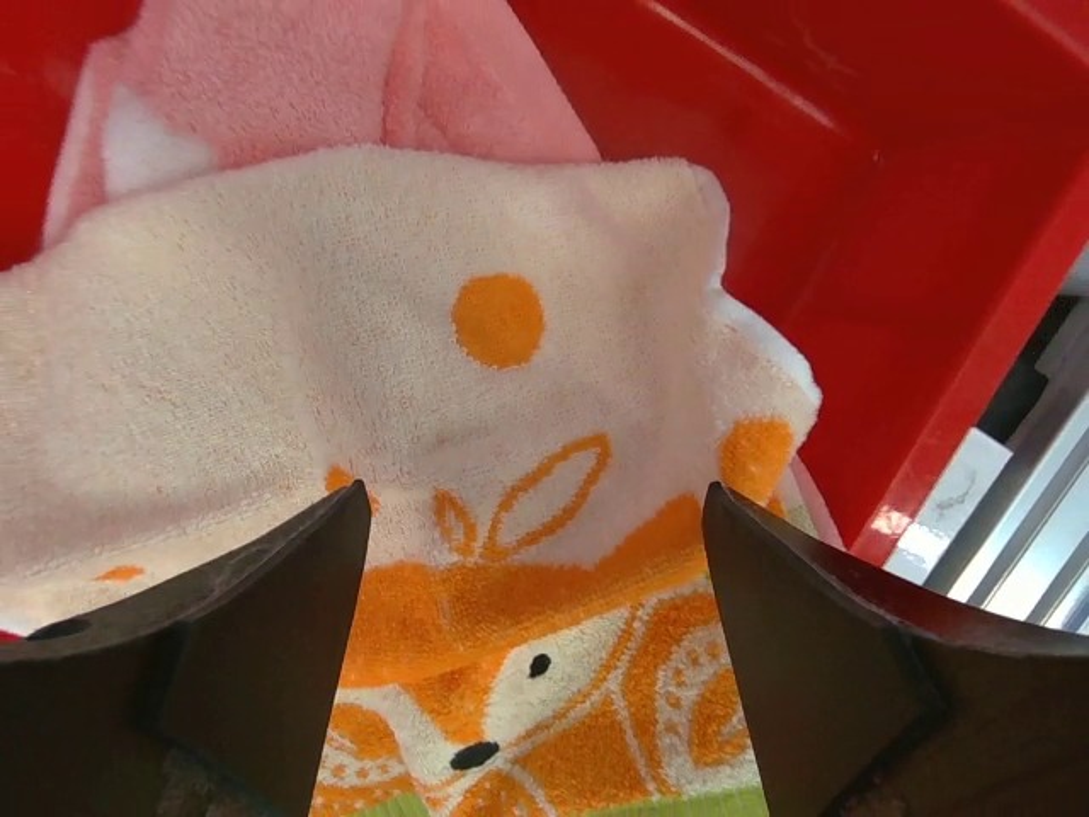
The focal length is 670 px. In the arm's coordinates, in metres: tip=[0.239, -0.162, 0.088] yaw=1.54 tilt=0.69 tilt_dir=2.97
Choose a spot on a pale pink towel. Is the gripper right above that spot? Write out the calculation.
Pale pink towel: pixel (273, 84)
Where the gripper would land: (525, 480)
Error right in the image ~ -0.058 m
Error up in the image ~ 0.094 m
Image right, in the arm's axes = (cos(yaw), sin(yaw)) = (cos(1.54), sin(1.54)) = (0.031, 1.000)
Image up, in the arm's axes = (-sin(yaw), cos(yaw)) = (-1.000, 0.031)
Move = error right * image right + error up * image up = -0.058 * (0.031, 1.000) + 0.094 * (-1.000, 0.031) = (-0.096, -0.055) m
Target = tip + move = (0.239, -0.162) + (-0.096, -0.055) = (0.143, -0.217) m
Length of the move = sqrt((-0.096)**2 + (-0.055)**2) = 0.111 m
Lined up (within 0.02 m)? 0.111 >= 0.02, so no
